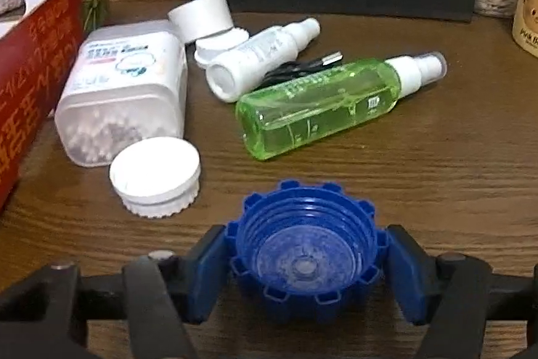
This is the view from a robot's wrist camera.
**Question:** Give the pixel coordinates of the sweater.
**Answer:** I don't see the sweater anywhere in the frame.

**Question:** What's the camera's distance to the white bottle seen at (260, 56)? Use a full sentence.
**Answer:** The camera is separated from the white bottle seen at (260, 56) by 27.6cm.

